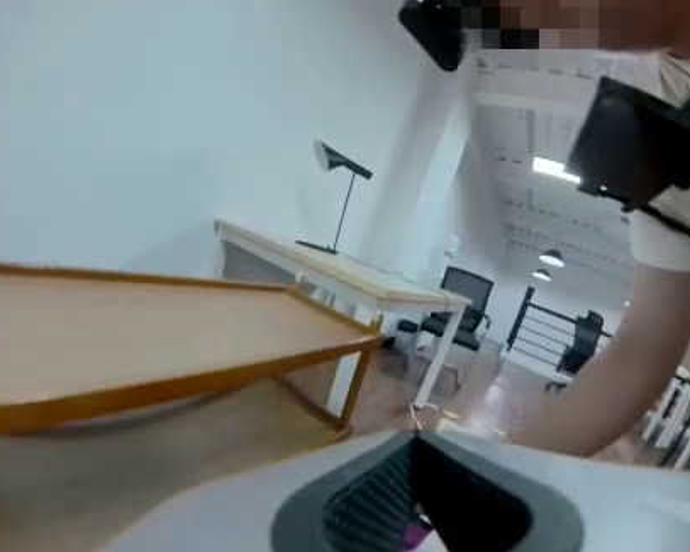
Which is further into the scene, pixel (x=234, y=88) or pixel (x=285, y=176)?
pixel (x=285, y=176)
I'm trying to figure out if pixel (x=470, y=139) or pixel (x=289, y=227) is closer to the camera. Which?
pixel (x=289, y=227)
Pixel (x=205, y=292) — depth in metres?
0.38
